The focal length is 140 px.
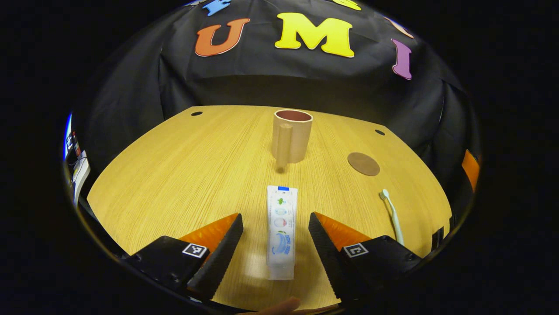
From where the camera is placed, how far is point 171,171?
233 mm

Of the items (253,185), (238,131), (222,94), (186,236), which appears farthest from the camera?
(222,94)

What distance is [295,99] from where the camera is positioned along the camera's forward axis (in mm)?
546

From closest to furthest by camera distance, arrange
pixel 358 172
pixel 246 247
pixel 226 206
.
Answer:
pixel 246 247 → pixel 226 206 → pixel 358 172

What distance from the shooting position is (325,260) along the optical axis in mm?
87

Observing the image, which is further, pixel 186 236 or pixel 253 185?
pixel 253 185

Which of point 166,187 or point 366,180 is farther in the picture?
point 366,180

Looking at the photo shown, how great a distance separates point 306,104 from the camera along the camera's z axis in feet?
1.836

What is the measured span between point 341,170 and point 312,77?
452mm

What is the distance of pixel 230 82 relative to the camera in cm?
49.8

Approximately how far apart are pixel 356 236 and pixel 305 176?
0.179 meters

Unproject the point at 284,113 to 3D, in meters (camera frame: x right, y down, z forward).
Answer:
(0.012, -0.112, 0.266)

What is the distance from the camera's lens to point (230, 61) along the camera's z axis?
1.397ft

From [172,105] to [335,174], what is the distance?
86.6 centimetres

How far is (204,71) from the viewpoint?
1.487 ft

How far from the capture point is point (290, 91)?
1.716 feet

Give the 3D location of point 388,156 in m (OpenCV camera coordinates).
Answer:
(0.353, -0.018, 0.345)

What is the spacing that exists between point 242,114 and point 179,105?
43.2 cm

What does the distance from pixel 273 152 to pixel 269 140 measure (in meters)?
0.072

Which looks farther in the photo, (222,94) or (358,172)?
(222,94)

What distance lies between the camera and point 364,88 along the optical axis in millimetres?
450

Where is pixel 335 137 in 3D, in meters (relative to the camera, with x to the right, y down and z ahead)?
(0.180, -0.088, 0.407)

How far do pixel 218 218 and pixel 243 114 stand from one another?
1.481ft
